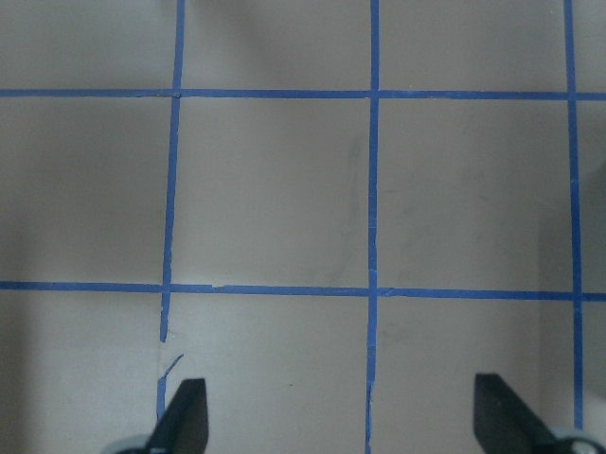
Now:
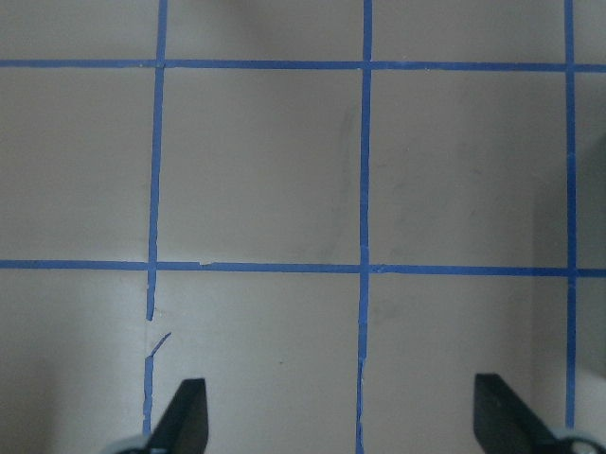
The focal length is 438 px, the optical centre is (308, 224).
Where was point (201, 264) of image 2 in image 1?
[213, 287]
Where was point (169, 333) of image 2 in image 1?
[182, 355]
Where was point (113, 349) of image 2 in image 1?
[127, 370]
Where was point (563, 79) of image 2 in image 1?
[565, 108]
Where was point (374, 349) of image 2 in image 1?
[383, 371]
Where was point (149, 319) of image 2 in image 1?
[162, 340]
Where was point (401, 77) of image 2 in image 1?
[408, 105]
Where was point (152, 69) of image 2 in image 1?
[169, 98]
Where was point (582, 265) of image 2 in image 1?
[588, 289]
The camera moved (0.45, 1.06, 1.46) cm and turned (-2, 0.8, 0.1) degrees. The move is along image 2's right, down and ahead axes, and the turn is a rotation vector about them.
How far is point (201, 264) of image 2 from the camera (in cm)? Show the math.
In image 1: (213, 287)
Lens distortion: small
Without the rotation = (213, 287) rotated by (2, -0.8, -0.1) degrees = (207, 272)
Disparity in y = 272 − 264 = 8 px, too small to triangulate
Depth by eye ≈ 51.1 cm
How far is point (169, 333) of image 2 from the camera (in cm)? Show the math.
In image 1: (182, 355)
Lens distortion: small
Without the rotation = (182, 355) rotated by (2, -0.8, -0.1) degrees = (177, 339)
Disparity in x = 177 − 169 = 8 px, too small to triangulate
Depth by eye ≈ 50.9 cm
